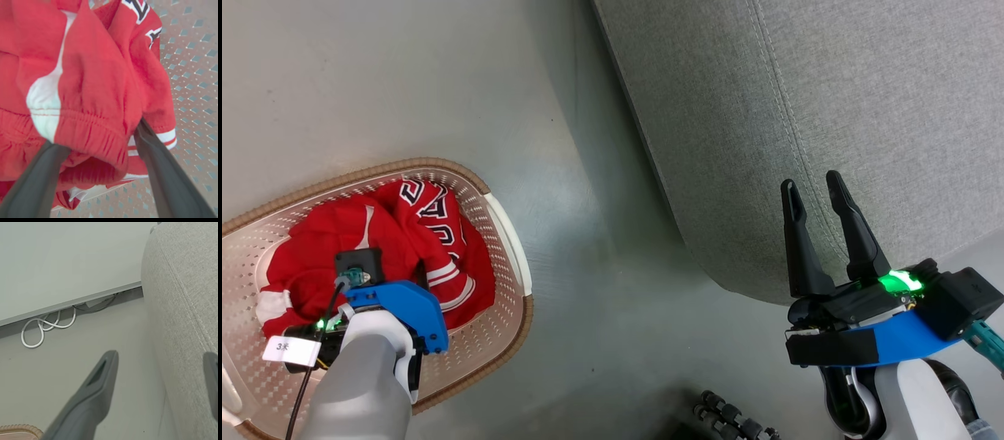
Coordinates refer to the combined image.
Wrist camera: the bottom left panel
<question>Please report the distance between the lens and point column 122, row 404.
(A) 0.787 metres (B) 0.521 metres</question>
<answer>(B) 0.521 metres</answer>
<question>Point column 102, row 248 is less than 1 metre from camera, true?
(A) Yes (B) No</question>
<answer>(A) Yes</answer>
<question>What's the depth to point column 26, row 362?
(A) 1.126 metres (B) 0.317 metres (C) 0.484 metres (D) 0.738 metres</question>
<answer>(D) 0.738 metres</answer>
